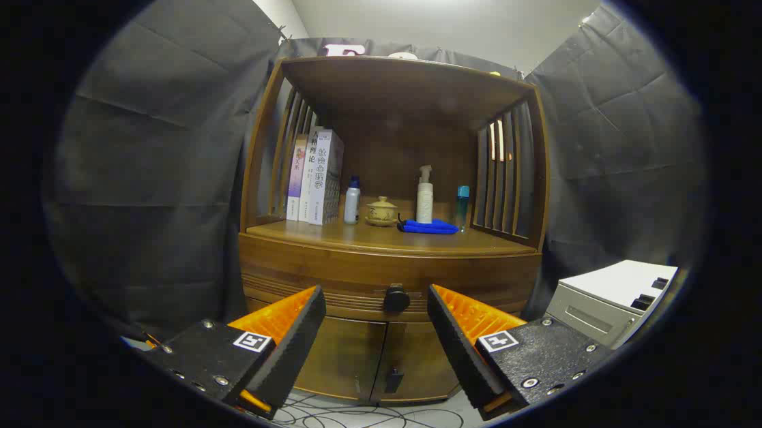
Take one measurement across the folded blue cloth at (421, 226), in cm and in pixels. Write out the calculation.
Physical size ≈ 14.5 cm
Edges: (398, 225), (458, 228)
Apparent size = √((458 - 398)² + (228 - 225)²) = 60 px
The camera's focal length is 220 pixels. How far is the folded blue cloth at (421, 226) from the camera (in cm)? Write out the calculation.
Depth = focal length · physical size / apparent size = 220 · 14.5 / 60 = 53.2 cm
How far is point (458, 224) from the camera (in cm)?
59.8
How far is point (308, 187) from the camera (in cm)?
51.0
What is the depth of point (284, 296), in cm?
30.9
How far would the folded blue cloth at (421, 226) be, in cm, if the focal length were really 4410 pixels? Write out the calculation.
Depth = focal length · physical size / apparent size = 4410 · 14.5 / 60 = 1065.8 cm
